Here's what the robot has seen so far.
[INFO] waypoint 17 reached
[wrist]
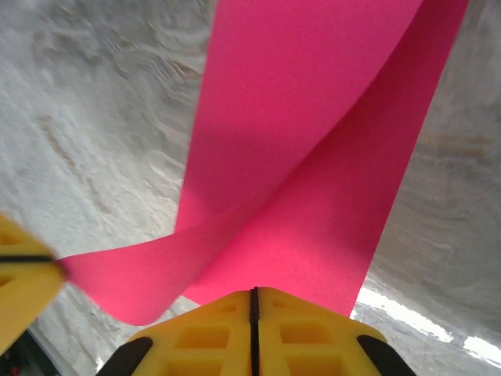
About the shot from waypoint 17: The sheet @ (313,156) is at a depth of 0.117 meters.
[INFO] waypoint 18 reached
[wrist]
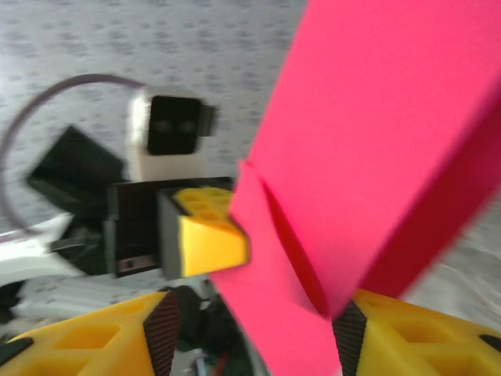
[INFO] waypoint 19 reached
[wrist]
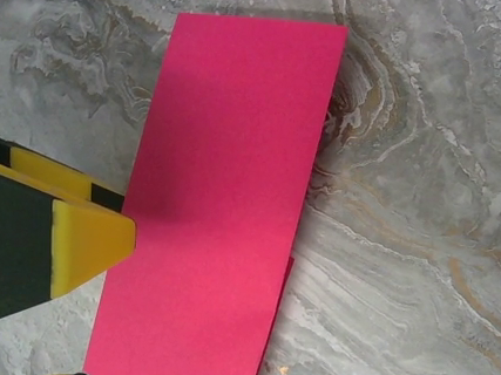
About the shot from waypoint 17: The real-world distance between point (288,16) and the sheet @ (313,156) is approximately 0.055 meters.
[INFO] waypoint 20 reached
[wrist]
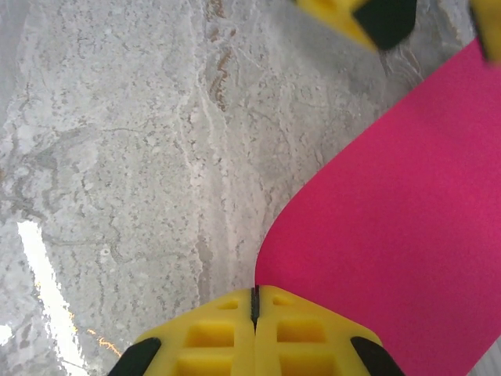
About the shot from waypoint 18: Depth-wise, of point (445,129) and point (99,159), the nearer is point (445,129).
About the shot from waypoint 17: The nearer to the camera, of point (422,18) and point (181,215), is point (422,18).
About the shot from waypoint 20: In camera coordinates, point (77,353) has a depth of 0.104 meters.
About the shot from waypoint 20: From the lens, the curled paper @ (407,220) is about 0.129 meters away.
